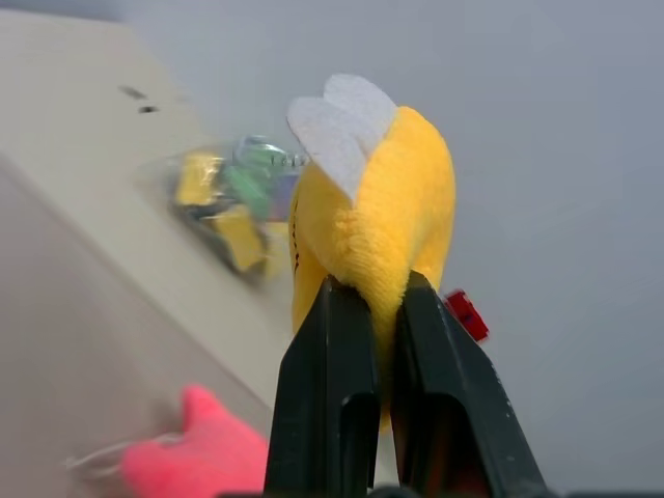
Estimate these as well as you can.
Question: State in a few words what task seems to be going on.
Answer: Picking up a soft yellow object

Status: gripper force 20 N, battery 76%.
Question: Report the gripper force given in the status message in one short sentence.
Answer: The gripper force is 20 N.

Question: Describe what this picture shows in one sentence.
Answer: A dark two-fingered gripper holds a fuzzy yellow object with a pale grey part, while a clear bag of colorful items, a bright pink object and a small red item appear in the blurry background.

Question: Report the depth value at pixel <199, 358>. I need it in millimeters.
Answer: approx. 317 mm

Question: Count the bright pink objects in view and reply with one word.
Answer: One

